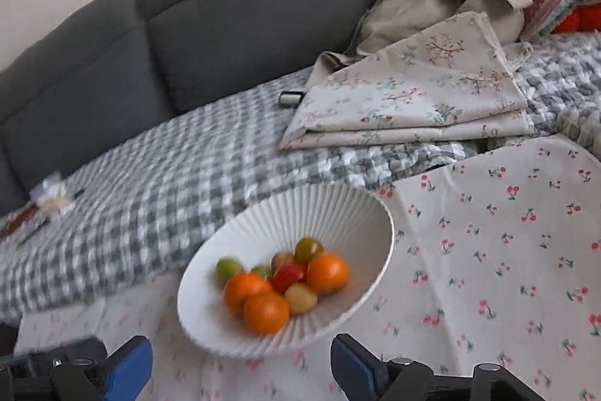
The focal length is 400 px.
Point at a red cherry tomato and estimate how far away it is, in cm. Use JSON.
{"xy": [290, 273], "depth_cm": 35.3}
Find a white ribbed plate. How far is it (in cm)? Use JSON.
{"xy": [350, 220], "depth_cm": 38.0}
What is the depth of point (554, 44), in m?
0.390
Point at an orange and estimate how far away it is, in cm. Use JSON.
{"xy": [267, 310], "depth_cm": 30.8}
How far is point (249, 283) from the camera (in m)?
0.344
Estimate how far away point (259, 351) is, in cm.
29.3
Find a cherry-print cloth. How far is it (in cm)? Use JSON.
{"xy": [528, 261], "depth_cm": 26.1}
